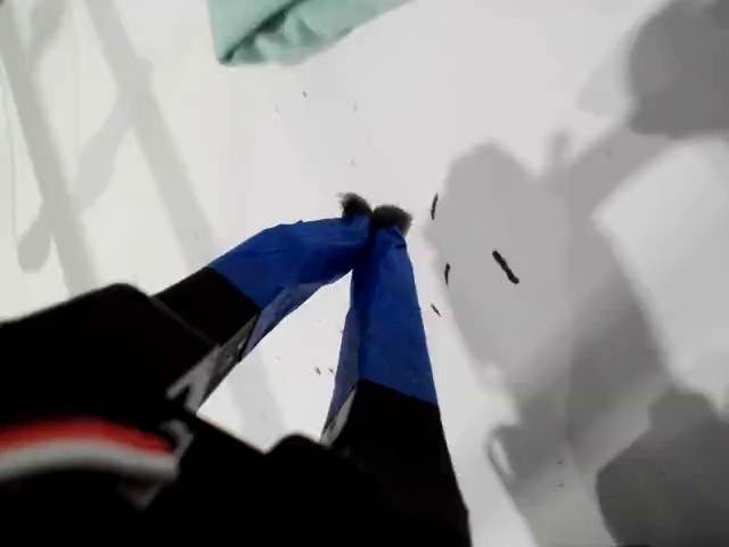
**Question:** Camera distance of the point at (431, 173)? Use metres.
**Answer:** Approximately 0.244 metres.

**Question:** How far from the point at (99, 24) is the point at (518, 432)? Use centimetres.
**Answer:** Straight line: 39.8 centimetres.

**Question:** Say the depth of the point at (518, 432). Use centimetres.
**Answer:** Roughly 23.2 centimetres.

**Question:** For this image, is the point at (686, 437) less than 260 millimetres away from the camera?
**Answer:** yes

